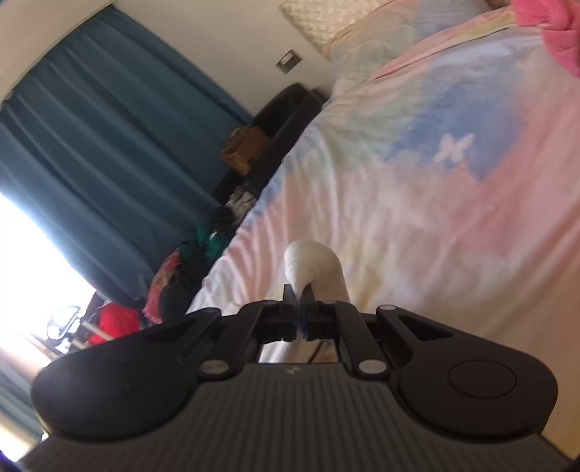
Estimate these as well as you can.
the spot at pixel (475, 168) depth ... 284 mm
farther from camera (the spot at pixel (471, 59) vs the spot at pixel (317, 158)) ... the spot at pixel (317, 158)
range to the spot at pixel (439, 122) ... 390 mm
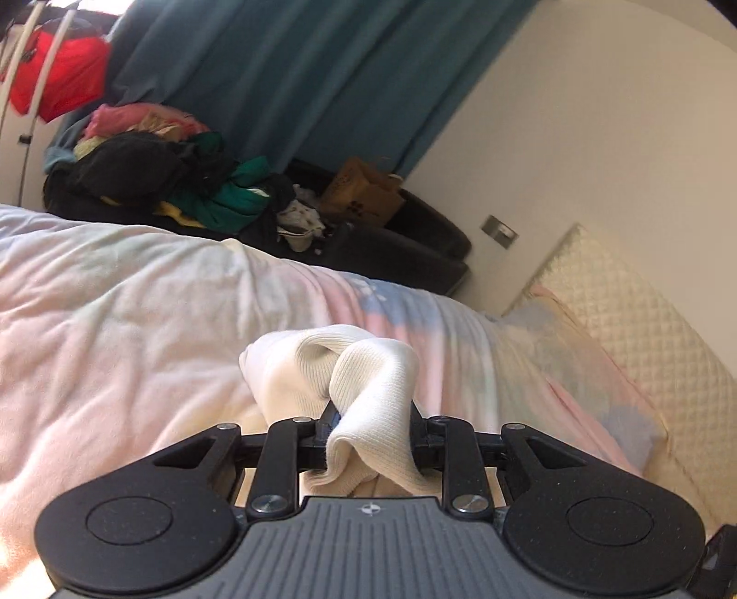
the spot at pixel (602, 138) depth ... 1076 mm
farther from camera (the spot at pixel (188, 181) vs the spot at pixel (264, 84)) ... the spot at pixel (264, 84)
range to the spot at pixel (207, 62) ... 907 mm
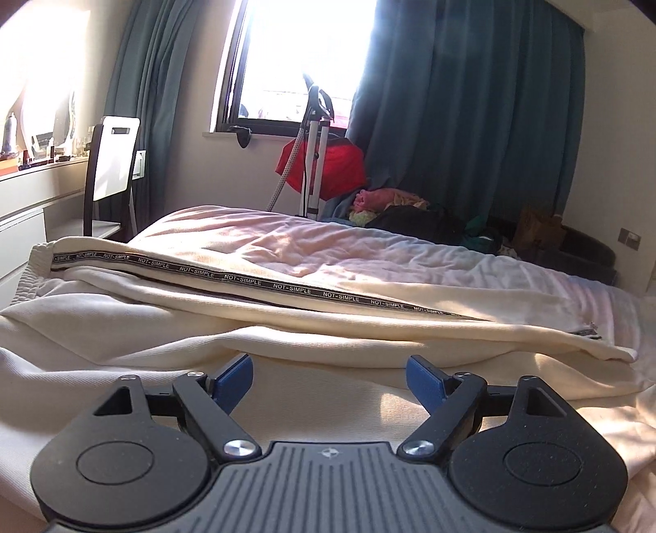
the spot at pixel (153, 363) depth ... 216 mm
farther from camera (the spot at pixel (462, 222) vs the spot at pixel (508, 314)) ... the spot at pixel (462, 222)
range to the spot at pixel (163, 240) ... 492 mm
